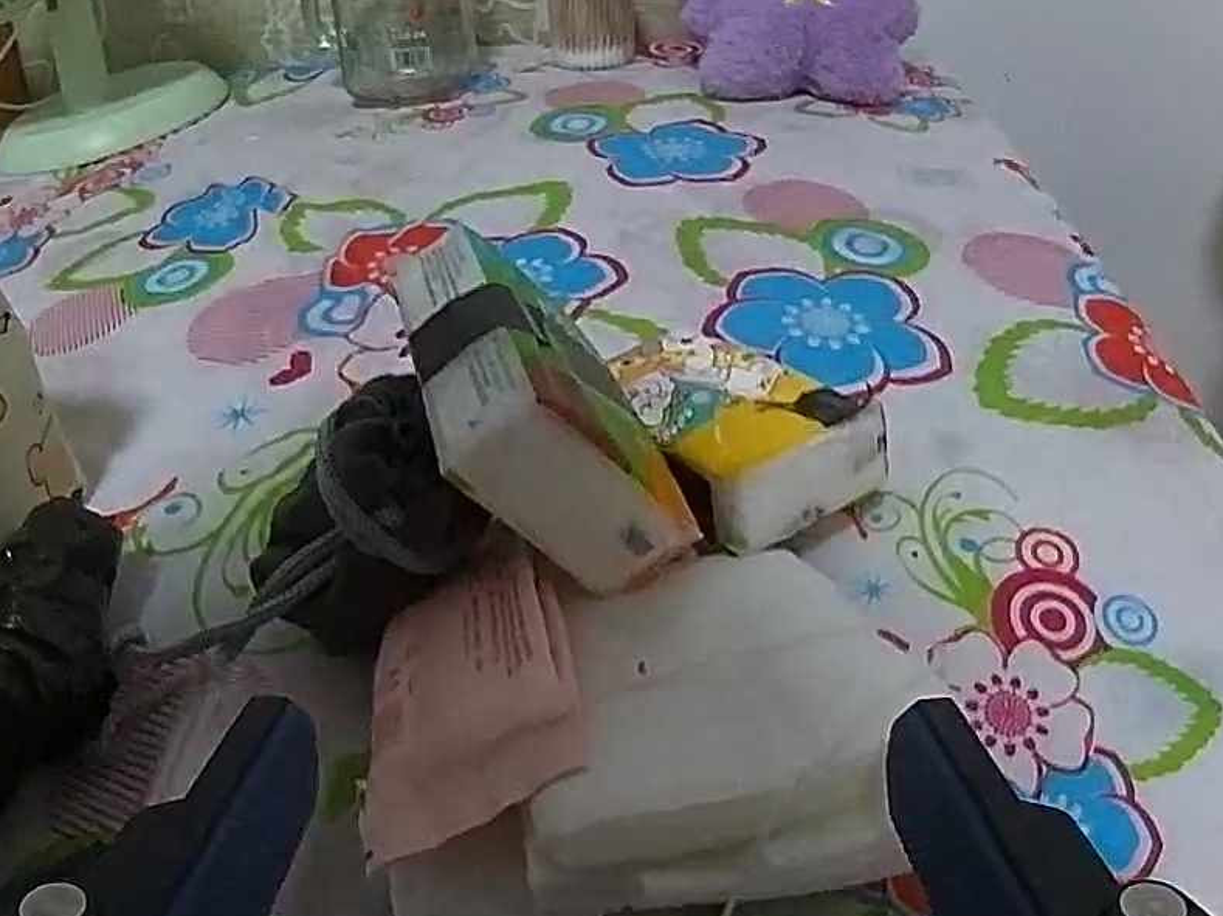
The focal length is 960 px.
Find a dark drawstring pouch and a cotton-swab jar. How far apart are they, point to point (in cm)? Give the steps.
Dark drawstring pouch: pixel (377, 504), depth ≈ 18.5 cm
Cotton-swab jar: pixel (589, 11), depth ≈ 55.0 cm
Gap in the image plane ≈ 29.3 cm
Depth gap = 55.0 − 18.5 = 36.5 cm
Straight-line distance = √(gap in the image plane² + depth gap²) = √(29.3² + 36.5²) = 46.8 cm
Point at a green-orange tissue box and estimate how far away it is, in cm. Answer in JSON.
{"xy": [532, 396], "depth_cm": 16.1}
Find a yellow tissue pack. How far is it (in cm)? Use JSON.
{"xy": [764, 442], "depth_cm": 20.3}
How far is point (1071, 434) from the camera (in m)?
0.260
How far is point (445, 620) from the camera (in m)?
0.185
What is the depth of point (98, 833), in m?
0.170
